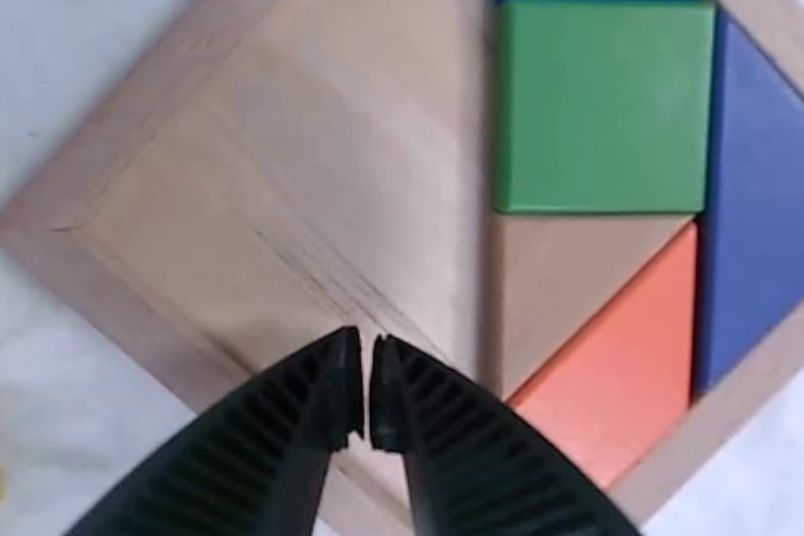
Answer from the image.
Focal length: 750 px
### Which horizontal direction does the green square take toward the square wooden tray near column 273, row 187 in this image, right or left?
left

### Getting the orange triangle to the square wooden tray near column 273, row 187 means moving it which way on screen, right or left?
left

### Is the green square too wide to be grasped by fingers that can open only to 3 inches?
nope

